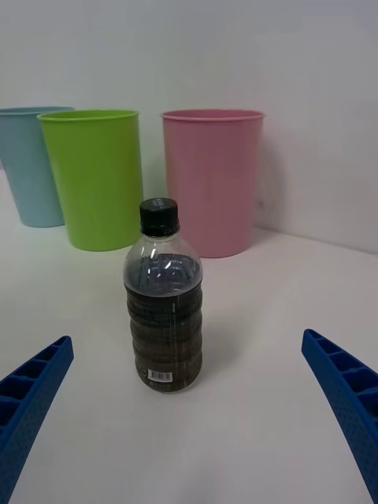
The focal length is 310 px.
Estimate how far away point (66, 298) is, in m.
0.438
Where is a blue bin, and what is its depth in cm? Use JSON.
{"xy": [30, 166], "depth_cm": 58.5}
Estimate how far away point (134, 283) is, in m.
0.249
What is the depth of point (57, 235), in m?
0.618
